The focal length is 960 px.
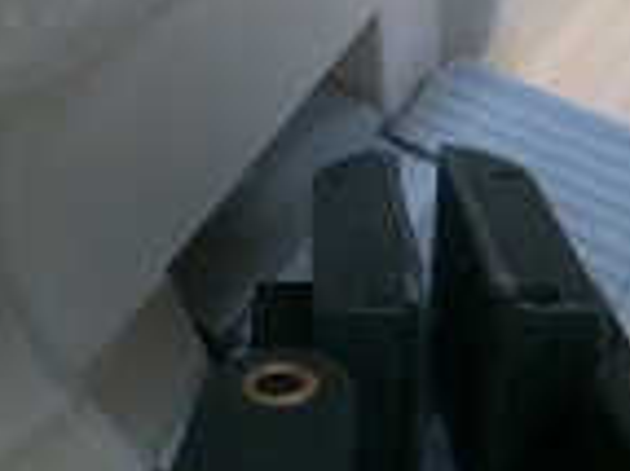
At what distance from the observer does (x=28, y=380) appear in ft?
0.226

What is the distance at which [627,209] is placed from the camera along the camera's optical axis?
111 mm

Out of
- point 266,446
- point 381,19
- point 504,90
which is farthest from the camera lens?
point 504,90

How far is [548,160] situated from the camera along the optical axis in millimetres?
112

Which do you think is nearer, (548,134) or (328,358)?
(328,358)

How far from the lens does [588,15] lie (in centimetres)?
15.1

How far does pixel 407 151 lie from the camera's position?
0.118 meters

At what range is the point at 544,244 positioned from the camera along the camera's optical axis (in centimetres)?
7.8

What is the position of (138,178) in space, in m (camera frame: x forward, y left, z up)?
(0.071, 0.013, 0.004)

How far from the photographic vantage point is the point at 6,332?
63 millimetres

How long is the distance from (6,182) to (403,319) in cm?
3.1

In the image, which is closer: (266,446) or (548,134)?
(266,446)

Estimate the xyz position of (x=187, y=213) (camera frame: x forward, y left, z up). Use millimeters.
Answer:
(81, 11, 2)

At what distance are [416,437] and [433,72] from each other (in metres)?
0.062

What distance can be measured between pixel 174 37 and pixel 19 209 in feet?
0.055

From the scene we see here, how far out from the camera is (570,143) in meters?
0.113

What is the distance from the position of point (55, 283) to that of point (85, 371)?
1.2 centimetres

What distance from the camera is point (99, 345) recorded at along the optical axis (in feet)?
0.248

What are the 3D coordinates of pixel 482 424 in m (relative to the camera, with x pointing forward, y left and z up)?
(0.074, -0.013, -0.014)

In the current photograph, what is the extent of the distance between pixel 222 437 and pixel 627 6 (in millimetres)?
117

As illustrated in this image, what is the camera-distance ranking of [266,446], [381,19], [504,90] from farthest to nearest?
[504,90] > [381,19] > [266,446]

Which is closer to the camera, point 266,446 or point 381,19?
point 266,446

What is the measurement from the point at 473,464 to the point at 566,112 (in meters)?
0.054
